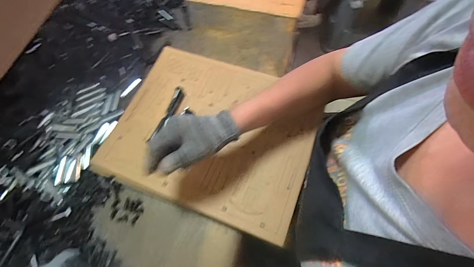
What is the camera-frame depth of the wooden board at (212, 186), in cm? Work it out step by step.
Opposite edges: (125, 108), (304, 179)
Actual span parallel to the image plane ~ 36.0 cm
Span in pixels = sqrt((304 - 125)**2 + (179 - 108)**2) = 193 px
Focal length ~ 260 px
Depth = focal length * actual span / span in pixels = 260 * 36.0 / 193 = 48.5 cm
